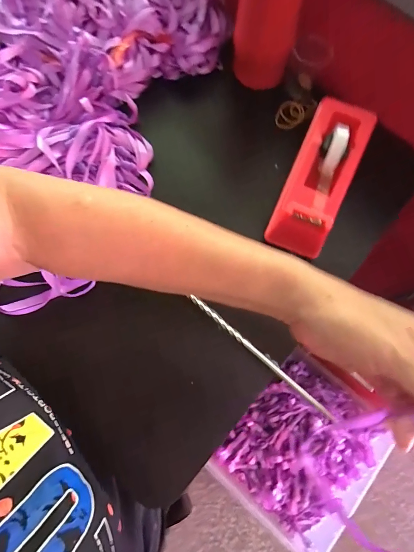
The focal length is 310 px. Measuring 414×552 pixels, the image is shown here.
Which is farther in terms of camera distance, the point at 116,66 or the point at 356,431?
the point at 356,431

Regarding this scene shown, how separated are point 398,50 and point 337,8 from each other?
86mm

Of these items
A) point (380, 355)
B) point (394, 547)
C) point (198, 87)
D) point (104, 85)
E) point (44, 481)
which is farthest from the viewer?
point (394, 547)

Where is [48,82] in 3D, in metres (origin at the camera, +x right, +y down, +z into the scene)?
(-0.199, -0.242, 0.385)

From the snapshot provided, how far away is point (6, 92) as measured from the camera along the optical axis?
1.218 feet

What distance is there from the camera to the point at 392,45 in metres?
0.35

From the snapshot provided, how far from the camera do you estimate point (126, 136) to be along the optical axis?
364mm

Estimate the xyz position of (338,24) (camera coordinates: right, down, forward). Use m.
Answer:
(0.149, -0.285, 0.347)

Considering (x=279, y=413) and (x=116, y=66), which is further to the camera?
(x=279, y=413)

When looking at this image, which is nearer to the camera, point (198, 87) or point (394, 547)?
point (198, 87)

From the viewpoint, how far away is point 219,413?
30.2cm

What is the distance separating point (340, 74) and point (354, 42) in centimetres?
3.5

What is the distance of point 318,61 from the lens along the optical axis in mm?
380

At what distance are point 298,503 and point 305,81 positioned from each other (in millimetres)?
722

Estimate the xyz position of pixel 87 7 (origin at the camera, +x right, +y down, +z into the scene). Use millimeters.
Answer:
(-147, -330, 377)

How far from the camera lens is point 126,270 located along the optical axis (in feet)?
0.73

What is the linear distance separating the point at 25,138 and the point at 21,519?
1.158 feet

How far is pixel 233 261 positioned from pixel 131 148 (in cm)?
22.6

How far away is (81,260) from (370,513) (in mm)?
1242

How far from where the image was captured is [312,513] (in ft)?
1.96

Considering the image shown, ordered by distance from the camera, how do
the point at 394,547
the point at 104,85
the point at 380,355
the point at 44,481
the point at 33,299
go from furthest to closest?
the point at 394,547 → the point at 104,85 → the point at 33,299 → the point at 44,481 → the point at 380,355

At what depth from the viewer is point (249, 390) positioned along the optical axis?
301 millimetres

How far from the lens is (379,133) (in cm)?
42.1
